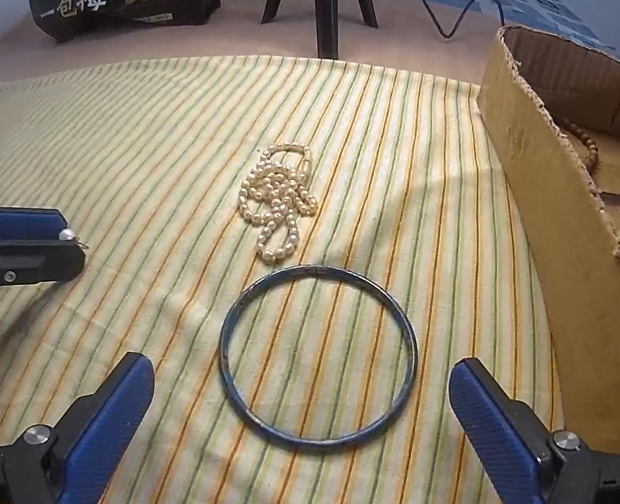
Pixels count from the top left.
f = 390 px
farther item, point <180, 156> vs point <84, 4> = Point <84, 4>.
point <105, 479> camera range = 2.7 inches.
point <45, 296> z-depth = 5.5 inches.
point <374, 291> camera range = 5.7 inches.
